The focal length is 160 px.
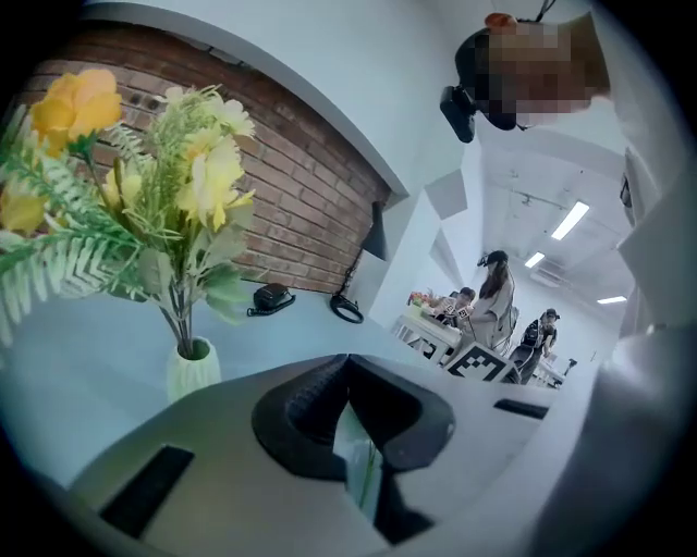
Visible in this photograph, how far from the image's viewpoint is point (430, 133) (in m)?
0.72

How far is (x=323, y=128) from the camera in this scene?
508 mm

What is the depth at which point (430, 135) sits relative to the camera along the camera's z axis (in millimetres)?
734

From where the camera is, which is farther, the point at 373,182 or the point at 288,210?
the point at 373,182

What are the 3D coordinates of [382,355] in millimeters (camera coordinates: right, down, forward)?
(111, 245, 474)

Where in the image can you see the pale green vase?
[194, 368]

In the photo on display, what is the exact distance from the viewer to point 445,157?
2.212 feet

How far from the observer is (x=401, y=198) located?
0.83 m

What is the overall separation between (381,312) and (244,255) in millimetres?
763

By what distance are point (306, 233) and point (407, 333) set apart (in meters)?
1.84

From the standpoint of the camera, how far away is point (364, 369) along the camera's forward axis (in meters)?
0.09

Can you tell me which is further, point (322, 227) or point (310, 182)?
point (322, 227)

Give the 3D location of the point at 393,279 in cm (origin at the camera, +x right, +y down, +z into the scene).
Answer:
(25.9, 1.4, 88.6)

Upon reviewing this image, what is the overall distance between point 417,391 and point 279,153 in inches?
26.38

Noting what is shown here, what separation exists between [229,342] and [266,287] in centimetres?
19.5

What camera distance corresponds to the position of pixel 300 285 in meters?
0.73

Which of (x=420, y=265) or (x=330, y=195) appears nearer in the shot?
(x=330, y=195)

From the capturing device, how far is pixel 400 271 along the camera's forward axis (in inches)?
35.60
